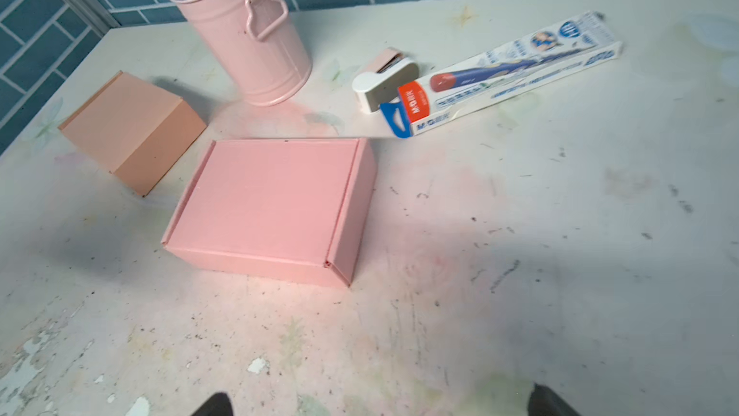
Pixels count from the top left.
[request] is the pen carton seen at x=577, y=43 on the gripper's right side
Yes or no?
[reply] Yes
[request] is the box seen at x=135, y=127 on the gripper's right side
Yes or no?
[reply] No
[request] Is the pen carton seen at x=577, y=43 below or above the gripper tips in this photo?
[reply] Above
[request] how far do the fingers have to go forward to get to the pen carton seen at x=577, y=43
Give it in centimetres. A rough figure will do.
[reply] 25 cm
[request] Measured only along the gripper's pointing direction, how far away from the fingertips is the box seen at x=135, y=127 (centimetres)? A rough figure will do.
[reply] 30 cm
